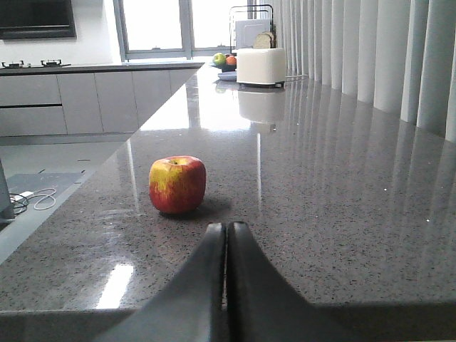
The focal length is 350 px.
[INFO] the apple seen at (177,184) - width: 69 millimeters
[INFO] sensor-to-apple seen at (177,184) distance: 419 millimeters
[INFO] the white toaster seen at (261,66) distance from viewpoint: 1639 millimeters
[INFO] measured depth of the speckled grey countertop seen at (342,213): 427 millimeters
